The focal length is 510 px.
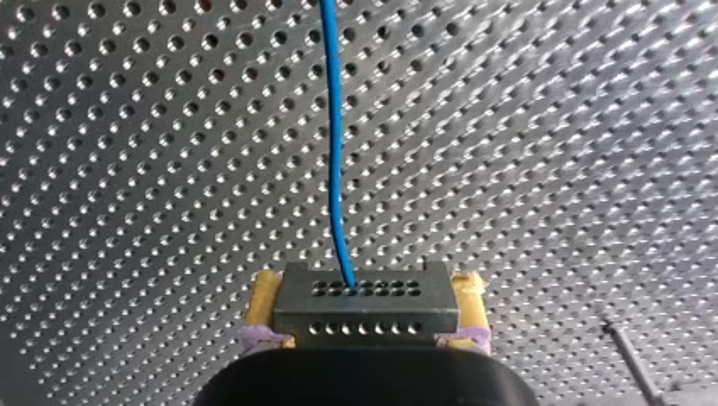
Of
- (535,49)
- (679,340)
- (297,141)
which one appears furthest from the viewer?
(679,340)

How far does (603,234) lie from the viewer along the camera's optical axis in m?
0.39

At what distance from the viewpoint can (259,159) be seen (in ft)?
1.13

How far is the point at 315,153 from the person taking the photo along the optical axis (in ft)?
1.11

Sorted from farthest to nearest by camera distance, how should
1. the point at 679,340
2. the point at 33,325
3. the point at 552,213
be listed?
the point at 679,340 → the point at 33,325 → the point at 552,213

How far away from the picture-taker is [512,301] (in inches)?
16.63

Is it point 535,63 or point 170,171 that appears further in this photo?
point 170,171

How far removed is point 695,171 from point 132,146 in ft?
1.26

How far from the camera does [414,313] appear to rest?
112mm

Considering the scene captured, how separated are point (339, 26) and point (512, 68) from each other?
0.354 feet

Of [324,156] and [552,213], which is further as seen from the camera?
[552,213]

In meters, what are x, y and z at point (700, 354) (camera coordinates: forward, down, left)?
(0.467, 0.126, -0.310)

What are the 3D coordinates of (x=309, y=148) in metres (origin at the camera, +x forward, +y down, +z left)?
(0.341, -0.046, 0.035)

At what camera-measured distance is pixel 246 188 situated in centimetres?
35.5

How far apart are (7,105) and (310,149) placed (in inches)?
7.43

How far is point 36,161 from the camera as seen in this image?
0.34 meters

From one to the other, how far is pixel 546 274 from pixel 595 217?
6.0 cm

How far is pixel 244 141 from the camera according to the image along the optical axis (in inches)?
13.14

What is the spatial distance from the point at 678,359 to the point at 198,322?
0.43m

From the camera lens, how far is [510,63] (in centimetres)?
31.2

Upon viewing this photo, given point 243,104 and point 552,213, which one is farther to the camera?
point 552,213

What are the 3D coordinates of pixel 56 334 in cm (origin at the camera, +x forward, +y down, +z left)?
(42.9, 9.8, 25.5)

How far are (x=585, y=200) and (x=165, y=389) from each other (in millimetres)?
397
